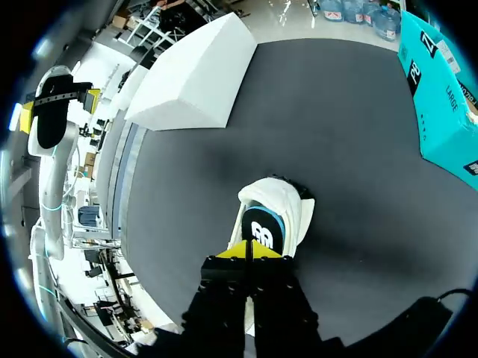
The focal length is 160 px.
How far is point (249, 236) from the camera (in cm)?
18.5
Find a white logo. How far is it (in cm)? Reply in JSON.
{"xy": [261, 233], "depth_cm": 17.5}
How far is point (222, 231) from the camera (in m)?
0.30
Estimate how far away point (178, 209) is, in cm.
36.7
